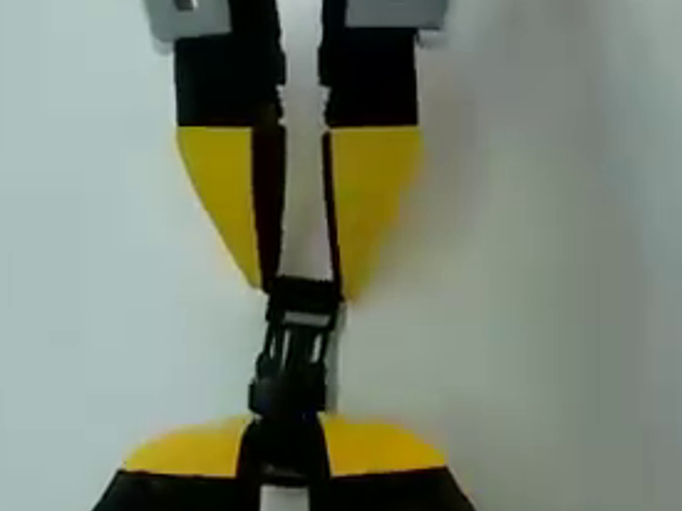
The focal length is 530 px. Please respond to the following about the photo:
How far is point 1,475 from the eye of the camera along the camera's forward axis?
0.485 ft

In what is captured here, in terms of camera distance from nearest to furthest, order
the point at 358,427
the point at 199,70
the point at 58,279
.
1. the point at 358,427
2. the point at 199,70
3. the point at 58,279

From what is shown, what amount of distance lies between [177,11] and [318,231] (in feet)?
0.262

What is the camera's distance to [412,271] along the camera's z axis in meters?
0.157

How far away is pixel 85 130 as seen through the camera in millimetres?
195

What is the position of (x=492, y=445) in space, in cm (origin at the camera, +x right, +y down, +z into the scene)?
(4.3, 5.4, 13.7)

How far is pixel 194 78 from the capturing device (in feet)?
0.413

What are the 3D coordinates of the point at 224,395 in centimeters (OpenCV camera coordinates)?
(-3.4, 4.3, 15.2)

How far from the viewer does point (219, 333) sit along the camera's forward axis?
15.8 cm

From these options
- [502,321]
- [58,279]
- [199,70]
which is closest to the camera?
[199,70]

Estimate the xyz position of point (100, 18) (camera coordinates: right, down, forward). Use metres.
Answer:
(-0.118, -0.115, 0.220)

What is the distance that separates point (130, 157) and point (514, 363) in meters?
0.153

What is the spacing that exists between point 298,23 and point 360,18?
0.094 meters

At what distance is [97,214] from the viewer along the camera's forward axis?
0.589 feet

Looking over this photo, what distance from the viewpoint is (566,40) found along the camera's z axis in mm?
177

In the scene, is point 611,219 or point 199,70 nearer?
point 199,70

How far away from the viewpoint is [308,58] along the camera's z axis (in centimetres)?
19.0

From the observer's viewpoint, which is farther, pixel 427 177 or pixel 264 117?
pixel 427 177

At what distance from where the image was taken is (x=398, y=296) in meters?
0.155

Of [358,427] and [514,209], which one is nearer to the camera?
[358,427]

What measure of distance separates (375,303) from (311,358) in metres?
0.025

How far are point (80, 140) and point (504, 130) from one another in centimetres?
16.5

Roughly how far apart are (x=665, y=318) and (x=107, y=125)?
8.50 inches
